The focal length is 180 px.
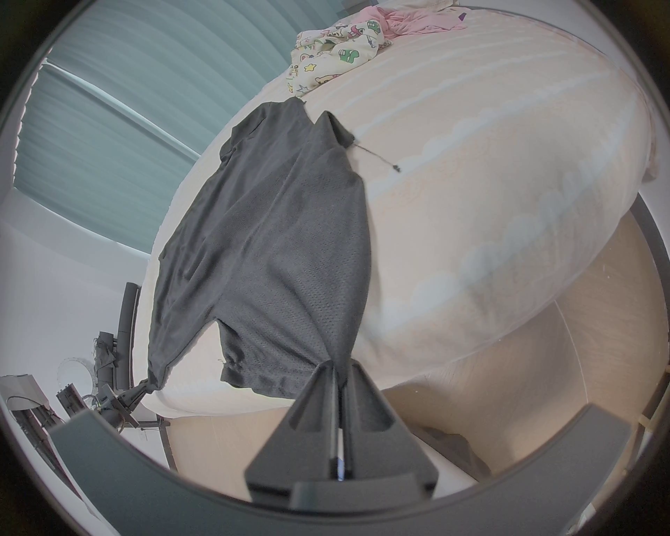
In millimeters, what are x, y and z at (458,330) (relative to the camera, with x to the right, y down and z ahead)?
(66, 33, 83)

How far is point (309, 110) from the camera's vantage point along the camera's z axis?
224 mm

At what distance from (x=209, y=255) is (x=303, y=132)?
0.622ft

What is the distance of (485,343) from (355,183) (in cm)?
13.4

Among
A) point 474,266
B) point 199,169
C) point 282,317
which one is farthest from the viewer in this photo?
point 199,169

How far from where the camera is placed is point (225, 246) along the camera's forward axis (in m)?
0.181

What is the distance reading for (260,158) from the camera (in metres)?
0.226

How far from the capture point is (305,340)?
10.4 centimetres

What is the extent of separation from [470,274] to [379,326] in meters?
0.054

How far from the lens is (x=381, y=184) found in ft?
0.371

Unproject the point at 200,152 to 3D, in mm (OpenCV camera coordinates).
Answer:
(-1181, -1016, 1193)

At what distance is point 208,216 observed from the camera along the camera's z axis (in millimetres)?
268

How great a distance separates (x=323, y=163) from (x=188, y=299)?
233mm

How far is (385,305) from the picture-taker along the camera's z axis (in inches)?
3.66

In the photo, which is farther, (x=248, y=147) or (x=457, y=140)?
(x=248, y=147)

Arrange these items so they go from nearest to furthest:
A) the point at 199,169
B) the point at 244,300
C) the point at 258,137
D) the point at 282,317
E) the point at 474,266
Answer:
1. the point at 474,266
2. the point at 282,317
3. the point at 244,300
4. the point at 258,137
5. the point at 199,169

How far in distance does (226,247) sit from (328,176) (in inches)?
5.36

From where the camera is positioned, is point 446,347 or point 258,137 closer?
point 446,347

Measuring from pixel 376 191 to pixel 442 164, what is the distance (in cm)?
4.7

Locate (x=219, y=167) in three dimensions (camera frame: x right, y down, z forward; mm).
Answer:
(-253, -221, 325)

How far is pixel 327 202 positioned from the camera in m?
0.121

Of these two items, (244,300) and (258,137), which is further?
(258,137)

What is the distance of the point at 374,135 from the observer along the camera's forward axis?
5.24 inches
